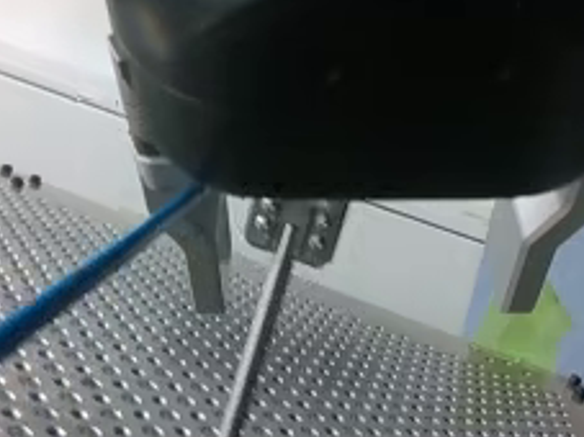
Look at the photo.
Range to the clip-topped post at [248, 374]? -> Approximately 0.281 meters
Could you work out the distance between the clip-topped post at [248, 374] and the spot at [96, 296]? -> Approximately 0.228 meters
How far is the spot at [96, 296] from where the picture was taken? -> Approximately 0.483 meters
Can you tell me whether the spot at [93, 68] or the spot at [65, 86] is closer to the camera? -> The spot at [65, 86]
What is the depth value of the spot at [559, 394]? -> Approximately 0.608 meters
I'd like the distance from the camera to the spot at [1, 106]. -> Approximately 1.207 meters
